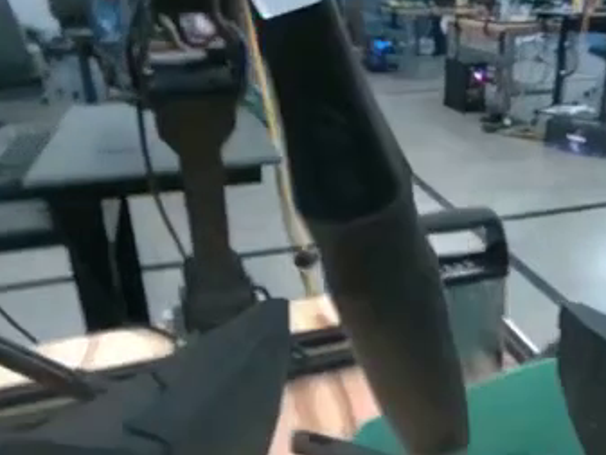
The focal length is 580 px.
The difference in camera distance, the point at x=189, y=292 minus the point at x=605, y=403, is fifty-nine centimetres.
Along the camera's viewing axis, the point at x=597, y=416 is eight centimetres out.
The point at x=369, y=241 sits fourteen centimetres from the camera.
